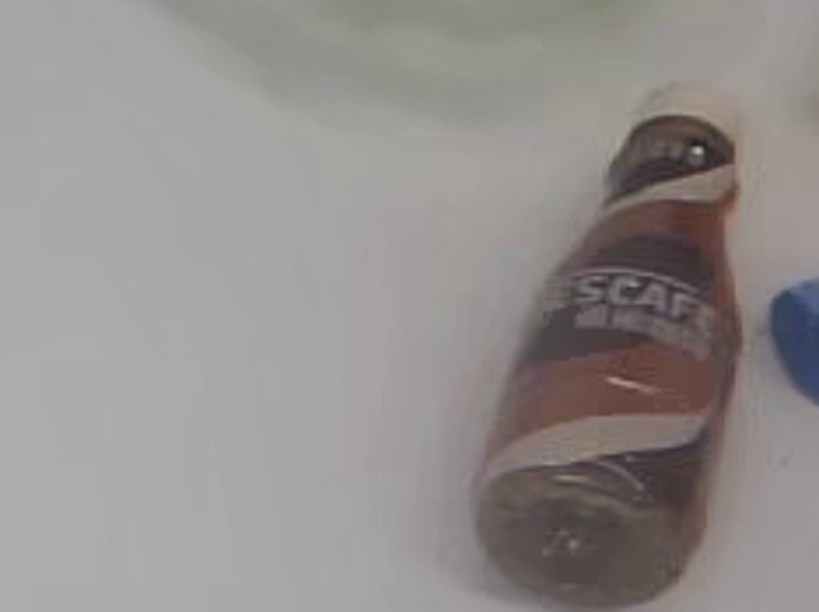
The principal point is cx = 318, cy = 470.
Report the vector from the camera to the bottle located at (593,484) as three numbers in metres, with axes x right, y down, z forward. [0.064, 0.004, 0.406]
